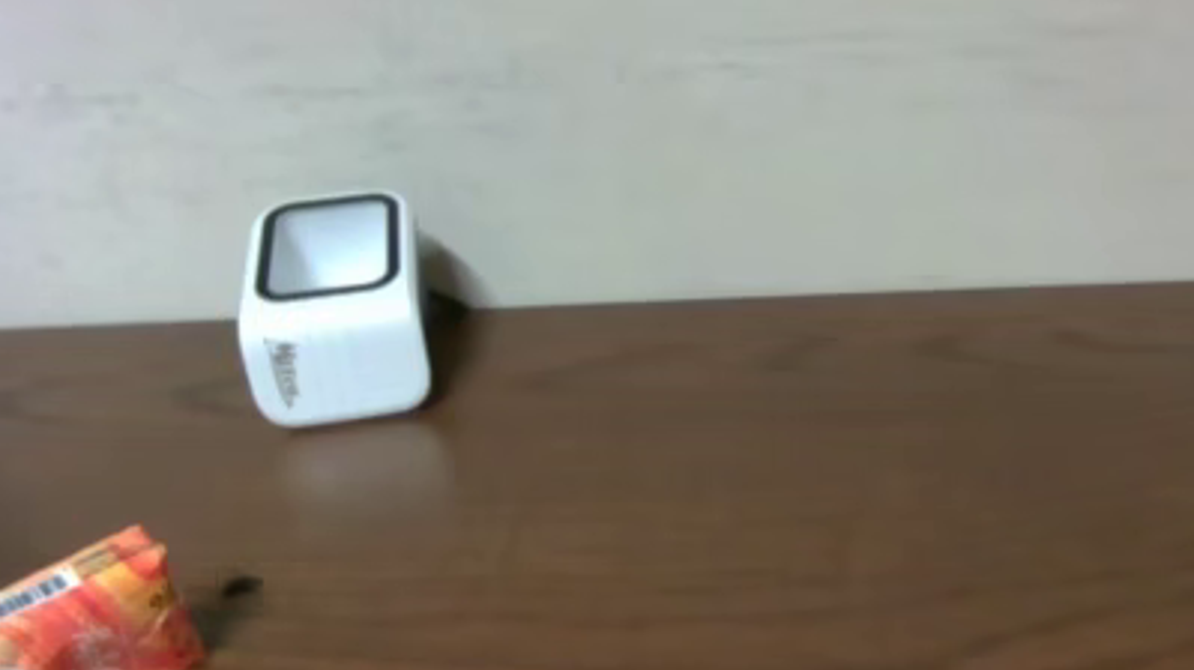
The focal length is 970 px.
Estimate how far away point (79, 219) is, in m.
0.593
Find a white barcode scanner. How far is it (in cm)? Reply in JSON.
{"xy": [333, 282], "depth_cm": 49.8}
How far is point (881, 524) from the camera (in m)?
0.396
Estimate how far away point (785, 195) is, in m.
0.568
